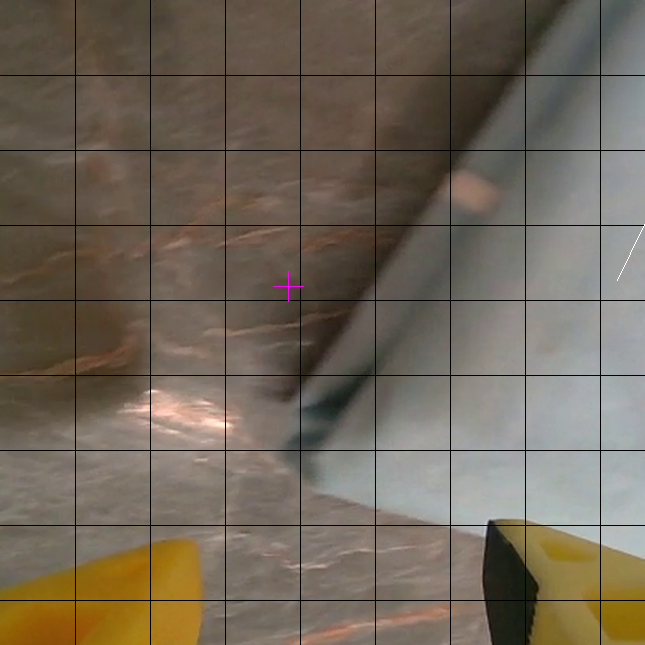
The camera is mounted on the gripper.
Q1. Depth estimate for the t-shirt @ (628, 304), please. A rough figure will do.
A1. about 123 millimetres

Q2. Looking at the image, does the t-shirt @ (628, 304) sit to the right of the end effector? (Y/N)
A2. Y

